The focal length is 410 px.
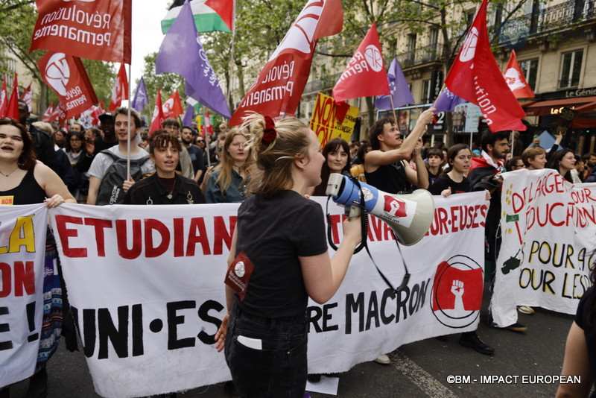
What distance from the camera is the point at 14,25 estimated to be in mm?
23516

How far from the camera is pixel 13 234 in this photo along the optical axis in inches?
97.3

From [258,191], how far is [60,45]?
2.69 meters

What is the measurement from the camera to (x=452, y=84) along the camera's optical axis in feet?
13.7

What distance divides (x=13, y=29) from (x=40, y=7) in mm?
24417

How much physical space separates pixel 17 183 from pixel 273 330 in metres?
2.18

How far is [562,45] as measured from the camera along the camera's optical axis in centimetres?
1836

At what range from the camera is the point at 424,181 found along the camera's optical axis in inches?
154

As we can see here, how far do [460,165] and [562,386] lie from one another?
3015mm

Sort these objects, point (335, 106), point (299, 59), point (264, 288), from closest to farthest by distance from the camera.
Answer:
point (264, 288)
point (299, 59)
point (335, 106)

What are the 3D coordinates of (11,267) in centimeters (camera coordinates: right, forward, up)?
(-172, 246, -41)

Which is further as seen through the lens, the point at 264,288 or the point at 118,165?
the point at 118,165

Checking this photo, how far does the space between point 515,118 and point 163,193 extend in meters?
3.44

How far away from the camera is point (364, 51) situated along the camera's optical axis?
459 centimetres

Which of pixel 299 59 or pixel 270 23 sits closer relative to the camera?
pixel 299 59

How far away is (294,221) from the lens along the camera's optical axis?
4.84 ft

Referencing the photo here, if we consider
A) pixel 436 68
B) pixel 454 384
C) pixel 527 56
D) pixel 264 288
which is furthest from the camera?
pixel 436 68

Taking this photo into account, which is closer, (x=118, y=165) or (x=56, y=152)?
(x=118, y=165)

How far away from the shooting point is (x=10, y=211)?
96.3 inches

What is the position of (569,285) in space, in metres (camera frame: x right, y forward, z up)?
(2.88, 4.35, -0.92)

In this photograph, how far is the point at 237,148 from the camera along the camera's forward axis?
3.49m

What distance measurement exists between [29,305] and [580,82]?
20867 mm

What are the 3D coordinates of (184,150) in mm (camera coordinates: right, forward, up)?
(-1497, 5402, 643)
